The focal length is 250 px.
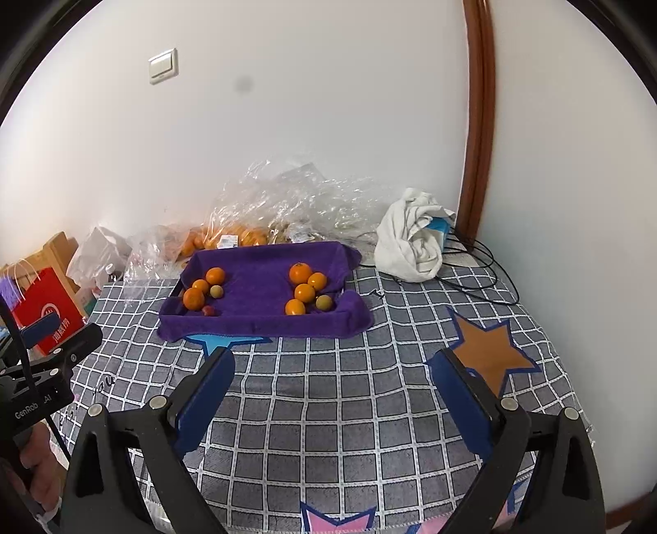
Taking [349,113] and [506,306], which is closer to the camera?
[506,306]

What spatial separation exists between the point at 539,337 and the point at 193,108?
903 mm

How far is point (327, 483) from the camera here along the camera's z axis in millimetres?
208

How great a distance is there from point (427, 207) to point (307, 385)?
0.382 meters

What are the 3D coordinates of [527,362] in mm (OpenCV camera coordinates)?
(305, 131, 294)

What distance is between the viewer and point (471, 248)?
1.934 feet

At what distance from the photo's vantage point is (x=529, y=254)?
1.401 feet

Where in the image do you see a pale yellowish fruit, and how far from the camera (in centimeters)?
[217,291], 43.5 centimeters

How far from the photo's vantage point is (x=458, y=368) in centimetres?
8.9

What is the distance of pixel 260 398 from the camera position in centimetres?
29.5

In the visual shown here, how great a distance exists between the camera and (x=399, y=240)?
45.1cm

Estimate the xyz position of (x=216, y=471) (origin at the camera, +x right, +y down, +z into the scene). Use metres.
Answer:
(-0.138, 0.225, 0.208)

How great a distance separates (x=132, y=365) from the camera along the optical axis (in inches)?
12.28

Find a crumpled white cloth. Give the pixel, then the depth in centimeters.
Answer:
[415,242], 47.0 centimeters

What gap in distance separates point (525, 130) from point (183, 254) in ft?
2.826

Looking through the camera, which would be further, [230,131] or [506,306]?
[230,131]

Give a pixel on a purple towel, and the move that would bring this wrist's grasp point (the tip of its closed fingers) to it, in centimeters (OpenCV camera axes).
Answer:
[263,324], offset (-10.8, 3.1, 23.8)

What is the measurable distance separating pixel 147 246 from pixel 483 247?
87.3 cm

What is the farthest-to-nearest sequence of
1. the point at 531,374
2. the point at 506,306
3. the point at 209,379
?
the point at 506,306 > the point at 531,374 > the point at 209,379

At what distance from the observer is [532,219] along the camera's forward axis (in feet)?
1.323

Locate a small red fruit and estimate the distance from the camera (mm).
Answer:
(209, 310), 395 mm
